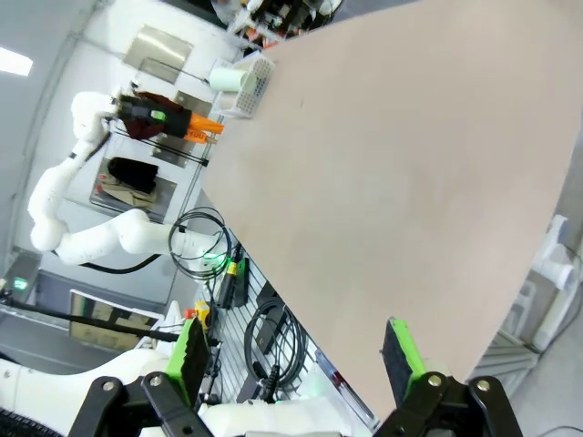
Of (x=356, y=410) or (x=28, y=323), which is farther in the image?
(x=28, y=323)

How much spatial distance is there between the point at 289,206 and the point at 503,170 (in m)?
0.409

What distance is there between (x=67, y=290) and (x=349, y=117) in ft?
16.378

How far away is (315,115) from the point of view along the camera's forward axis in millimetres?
654

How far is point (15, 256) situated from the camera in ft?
11.014

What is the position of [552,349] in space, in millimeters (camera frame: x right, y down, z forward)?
(841, 389, 781)

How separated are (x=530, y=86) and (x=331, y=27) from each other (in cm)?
59.2

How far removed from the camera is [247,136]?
37.83 inches

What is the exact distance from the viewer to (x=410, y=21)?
18.73 inches

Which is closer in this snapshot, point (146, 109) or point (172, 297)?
point (146, 109)

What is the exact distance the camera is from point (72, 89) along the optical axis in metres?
3.243

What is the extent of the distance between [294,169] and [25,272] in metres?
4.375

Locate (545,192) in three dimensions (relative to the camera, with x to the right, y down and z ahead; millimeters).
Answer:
(241, -35, 249)

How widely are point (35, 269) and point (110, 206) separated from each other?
1.396 meters

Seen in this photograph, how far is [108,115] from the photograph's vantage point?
3.116 feet

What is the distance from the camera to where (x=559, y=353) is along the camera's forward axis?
75.6 centimetres

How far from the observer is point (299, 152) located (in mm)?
663

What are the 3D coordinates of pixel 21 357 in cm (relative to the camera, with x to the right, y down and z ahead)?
(-267.0, 125.8, 226.0)

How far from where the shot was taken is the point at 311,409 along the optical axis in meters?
0.544

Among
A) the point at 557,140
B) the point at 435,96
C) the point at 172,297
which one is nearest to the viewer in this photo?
the point at 557,140

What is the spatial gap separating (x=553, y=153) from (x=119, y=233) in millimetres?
1094

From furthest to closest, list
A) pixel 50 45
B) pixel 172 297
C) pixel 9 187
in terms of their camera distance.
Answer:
pixel 172 297 → pixel 9 187 → pixel 50 45
